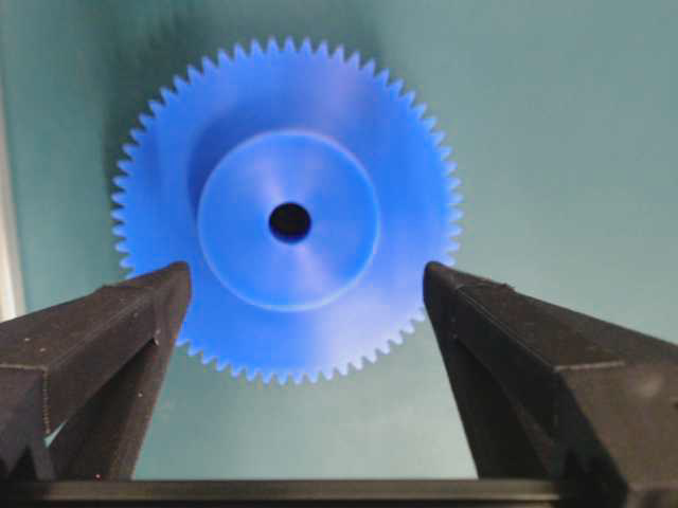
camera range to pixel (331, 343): 17.7 centimeters
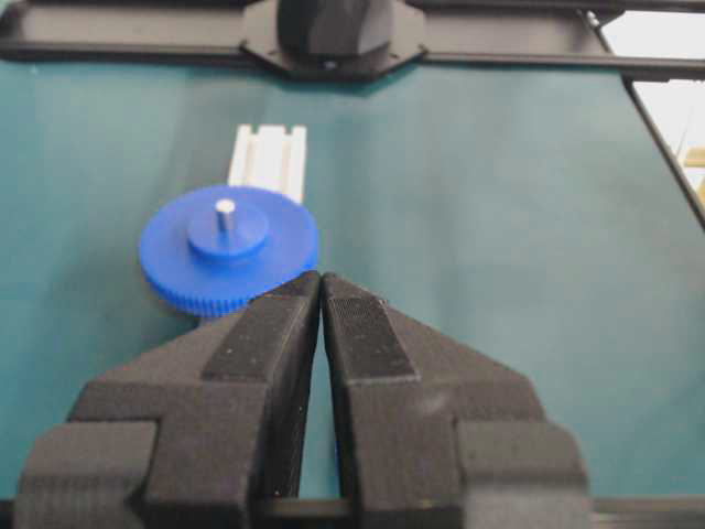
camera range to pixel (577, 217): 56.2 centimeters
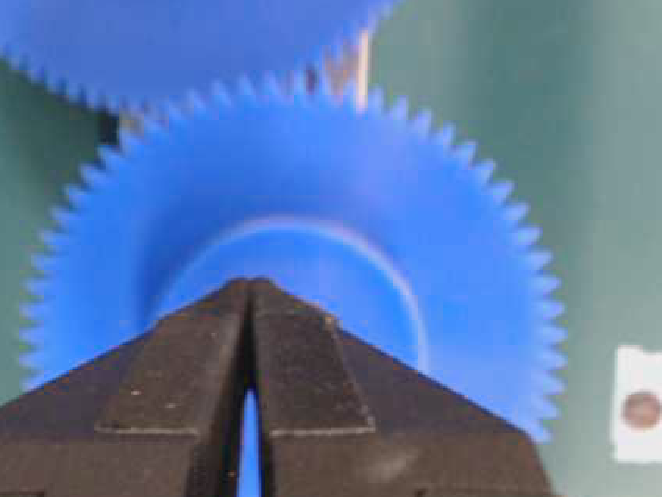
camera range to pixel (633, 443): 26.4 centimeters
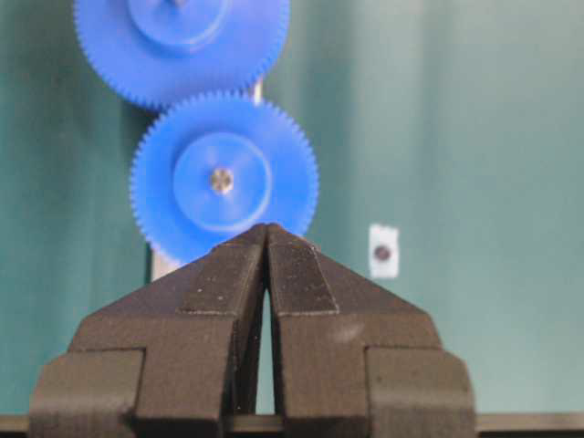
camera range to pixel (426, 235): 35.7 centimeters
